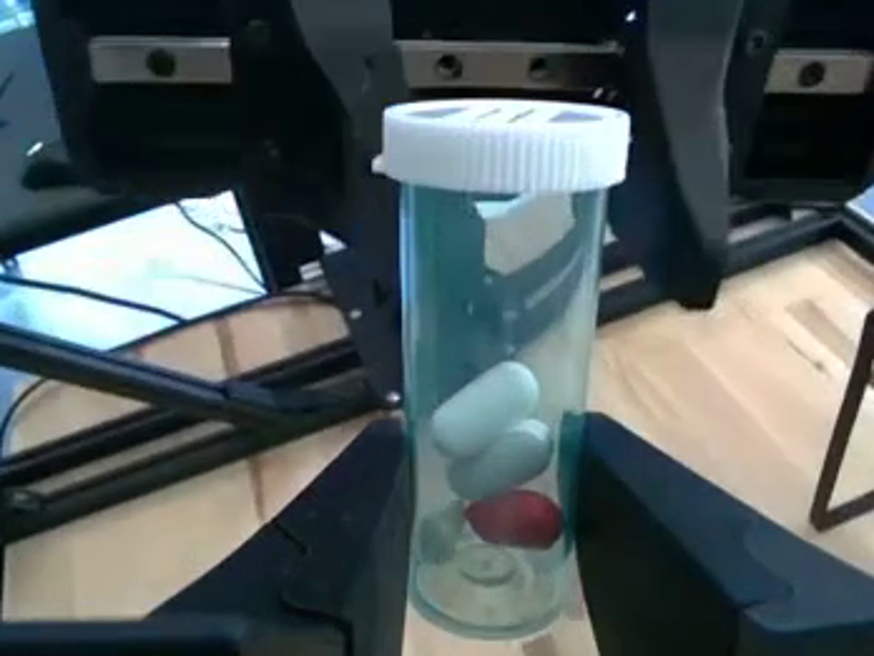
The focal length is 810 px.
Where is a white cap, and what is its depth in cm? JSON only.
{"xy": [511, 147], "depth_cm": 8.2}
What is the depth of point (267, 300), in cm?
77.3
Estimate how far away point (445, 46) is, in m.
0.159
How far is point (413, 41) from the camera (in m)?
0.161
